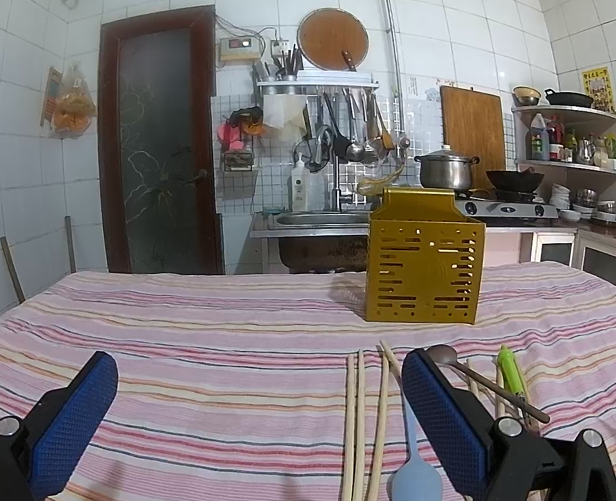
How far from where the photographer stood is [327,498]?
0.559 ft

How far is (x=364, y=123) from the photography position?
5.345 ft

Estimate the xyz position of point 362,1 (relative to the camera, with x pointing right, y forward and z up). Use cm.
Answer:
(35.7, 154.7, 136.7)

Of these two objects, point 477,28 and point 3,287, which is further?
point 477,28

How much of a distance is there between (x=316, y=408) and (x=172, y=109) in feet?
5.60

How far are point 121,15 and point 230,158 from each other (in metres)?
1.11

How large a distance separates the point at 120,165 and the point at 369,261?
1.64 meters

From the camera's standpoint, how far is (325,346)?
1.207 ft

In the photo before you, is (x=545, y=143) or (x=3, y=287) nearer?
(x=3, y=287)

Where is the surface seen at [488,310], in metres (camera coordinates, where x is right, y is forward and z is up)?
(0.264, 0.449, -0.083)

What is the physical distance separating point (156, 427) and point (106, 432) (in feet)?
0.14

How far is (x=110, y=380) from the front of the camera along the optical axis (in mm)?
90

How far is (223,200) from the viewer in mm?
1681

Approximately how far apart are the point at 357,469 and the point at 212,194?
1.62 m

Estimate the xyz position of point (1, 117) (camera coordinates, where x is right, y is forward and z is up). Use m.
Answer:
(-1.282, 0.969, 0.599)

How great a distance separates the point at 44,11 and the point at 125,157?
101.8 cm

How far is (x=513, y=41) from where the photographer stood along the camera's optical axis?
1.69 meters

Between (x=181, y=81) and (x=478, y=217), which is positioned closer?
(x=478, y=217)

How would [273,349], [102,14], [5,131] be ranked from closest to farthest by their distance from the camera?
[273,349] < [5,131] < [102,14]

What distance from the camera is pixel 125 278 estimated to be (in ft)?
1.84

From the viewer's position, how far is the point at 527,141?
5.785ft

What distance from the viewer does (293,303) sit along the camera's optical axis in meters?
0.48

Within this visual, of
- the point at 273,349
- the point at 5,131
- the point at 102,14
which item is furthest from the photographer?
the point at 102,14
